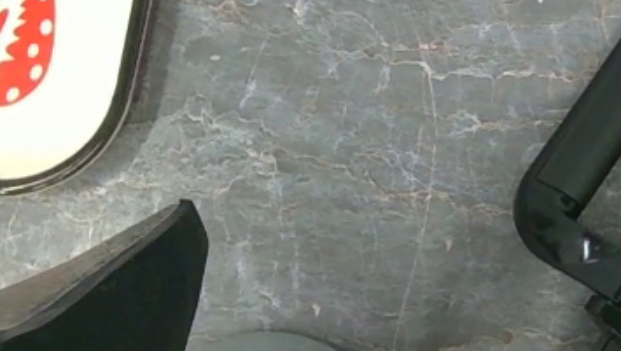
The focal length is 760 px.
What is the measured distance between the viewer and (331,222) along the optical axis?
0.304 meters

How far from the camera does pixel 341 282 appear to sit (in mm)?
300

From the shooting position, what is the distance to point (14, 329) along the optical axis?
0.091 m

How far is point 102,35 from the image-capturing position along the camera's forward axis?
315 mm

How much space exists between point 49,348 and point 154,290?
0.110 ft

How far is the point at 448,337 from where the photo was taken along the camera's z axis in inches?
11.59

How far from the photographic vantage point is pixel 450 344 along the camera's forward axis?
11.58 inches

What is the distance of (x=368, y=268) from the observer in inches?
11.82

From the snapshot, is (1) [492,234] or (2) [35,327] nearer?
(2) [35,327]

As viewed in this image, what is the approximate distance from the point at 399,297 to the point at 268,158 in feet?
0.250

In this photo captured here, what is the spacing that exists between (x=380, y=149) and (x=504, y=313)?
82 millimetres

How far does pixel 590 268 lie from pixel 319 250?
0.105 meters

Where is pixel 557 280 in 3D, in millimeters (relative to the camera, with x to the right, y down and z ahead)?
(99, 42, 294)

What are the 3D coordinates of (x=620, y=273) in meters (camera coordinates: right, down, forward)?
(0.107, 0.034, 0.250)

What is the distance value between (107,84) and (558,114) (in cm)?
18.1

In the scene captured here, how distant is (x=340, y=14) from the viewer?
1.030 ft

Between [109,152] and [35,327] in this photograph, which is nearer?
[35,327]

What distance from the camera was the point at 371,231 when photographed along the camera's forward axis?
302 mm

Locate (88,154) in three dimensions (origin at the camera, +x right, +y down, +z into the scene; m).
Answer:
(-0.081, -0.008, 0.296)

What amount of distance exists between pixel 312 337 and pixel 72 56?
146 mm
